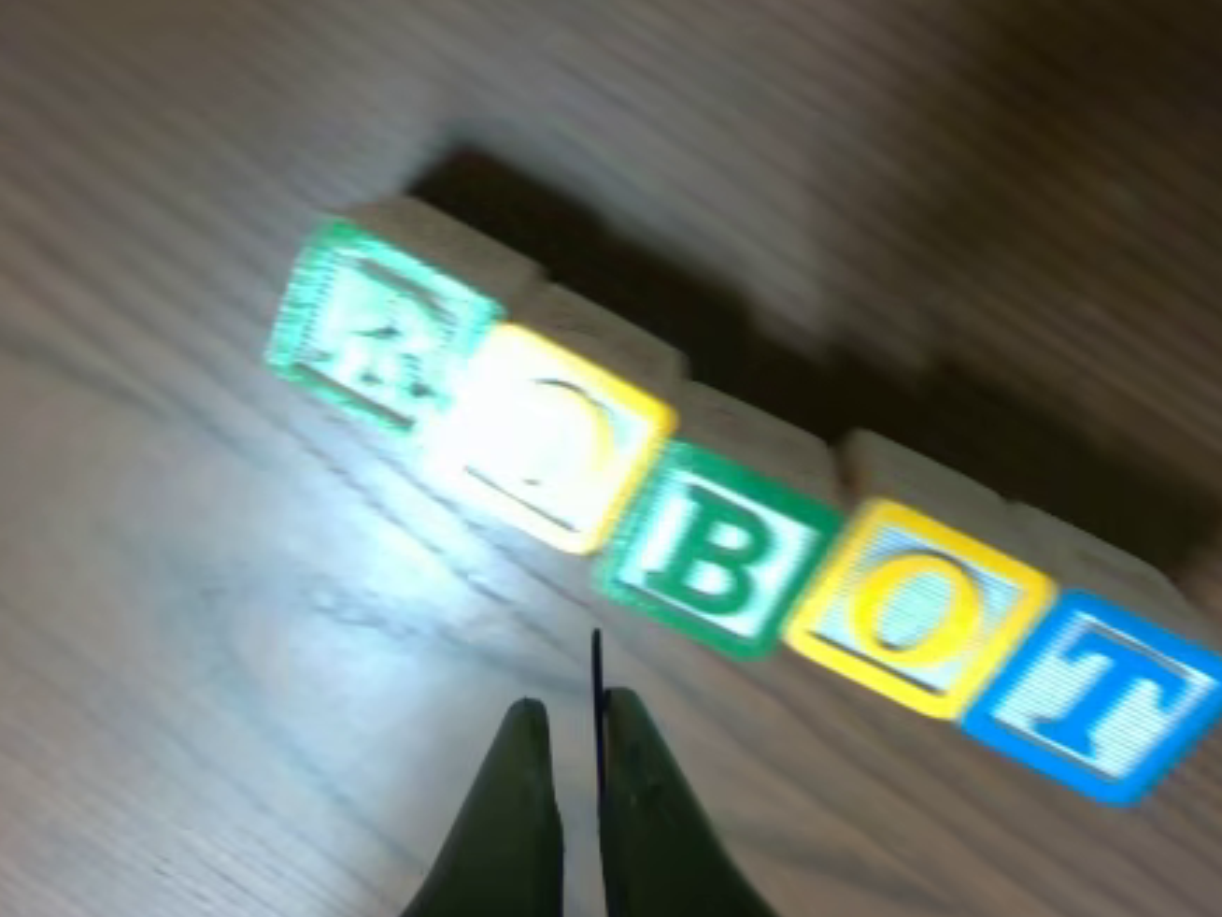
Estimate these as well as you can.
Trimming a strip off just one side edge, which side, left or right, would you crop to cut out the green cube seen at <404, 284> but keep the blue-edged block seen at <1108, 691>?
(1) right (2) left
(2) left
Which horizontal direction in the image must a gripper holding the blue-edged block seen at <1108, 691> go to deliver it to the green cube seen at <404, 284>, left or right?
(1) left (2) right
(1) left
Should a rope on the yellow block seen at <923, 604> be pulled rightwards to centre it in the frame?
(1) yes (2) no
(2) no
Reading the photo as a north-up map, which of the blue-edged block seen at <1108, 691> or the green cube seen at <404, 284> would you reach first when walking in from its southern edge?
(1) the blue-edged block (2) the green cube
(1) the blue-edged block
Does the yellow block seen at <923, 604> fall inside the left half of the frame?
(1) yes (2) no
(2) no
